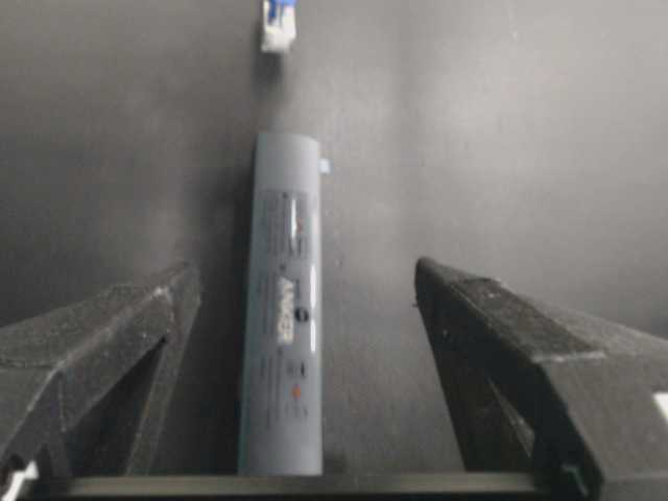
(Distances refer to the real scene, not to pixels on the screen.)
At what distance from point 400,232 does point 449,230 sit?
1.9 cm

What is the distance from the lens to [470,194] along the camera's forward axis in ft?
0.841

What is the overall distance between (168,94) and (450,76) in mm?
115

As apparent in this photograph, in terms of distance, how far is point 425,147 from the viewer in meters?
0.262

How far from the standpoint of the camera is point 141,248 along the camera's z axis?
0.727ft

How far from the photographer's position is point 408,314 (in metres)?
0.231

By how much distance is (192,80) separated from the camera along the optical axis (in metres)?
0.252

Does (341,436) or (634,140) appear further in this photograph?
(634,140)

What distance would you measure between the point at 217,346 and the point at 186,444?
3.2cm

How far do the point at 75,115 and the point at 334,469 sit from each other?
0.494 feet

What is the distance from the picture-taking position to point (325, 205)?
0.243 meters

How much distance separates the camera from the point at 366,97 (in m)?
0.266

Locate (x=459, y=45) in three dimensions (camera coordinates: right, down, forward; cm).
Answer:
(5.9, -8.6, 28.4)

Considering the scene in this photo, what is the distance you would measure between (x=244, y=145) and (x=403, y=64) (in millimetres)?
78

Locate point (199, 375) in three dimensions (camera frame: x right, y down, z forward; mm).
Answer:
(-39, 41, 209)

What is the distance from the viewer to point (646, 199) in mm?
270

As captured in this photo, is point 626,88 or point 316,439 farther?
point 626,88

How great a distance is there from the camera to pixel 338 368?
0.219m

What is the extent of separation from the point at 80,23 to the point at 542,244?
0.636 feet

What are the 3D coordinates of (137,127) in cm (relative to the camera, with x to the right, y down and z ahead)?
(-6.7, -4.3, 23.9)

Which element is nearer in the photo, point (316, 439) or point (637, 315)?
point (316, 439)
